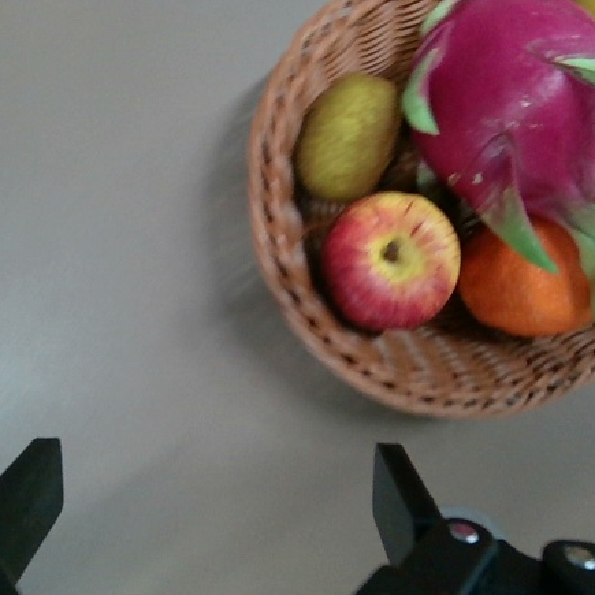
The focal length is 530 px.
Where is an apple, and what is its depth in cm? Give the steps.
Location: (391, 246)
Edges: (320, 261), (460, 261)
Size in pixels = 460 - 320 = 140 px
Physical size ≈ 6.8 cm
Distance = focal length · physical size / size in pixels = 530 · 6.8 / 140 = 25.7 cm
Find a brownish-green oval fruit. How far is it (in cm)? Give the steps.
Location: (352, 122)
Edges: (331, 199), (365, 73)
Size in pixels = √((365 - 331)² + (199 - 73)²) = 131 px
Physical size ≈ 6.4 cm
Distance = focal length · physical size / size in pixels = 530 · 6.4 / 131 = 25.9 cm
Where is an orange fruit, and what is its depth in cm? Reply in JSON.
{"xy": [516, 297], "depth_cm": 26.9}
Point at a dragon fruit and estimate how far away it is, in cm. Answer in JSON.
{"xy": [519, 89], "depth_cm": 23.2}
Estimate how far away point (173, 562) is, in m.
0.322
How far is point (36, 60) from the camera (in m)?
0.313
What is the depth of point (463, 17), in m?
0.256
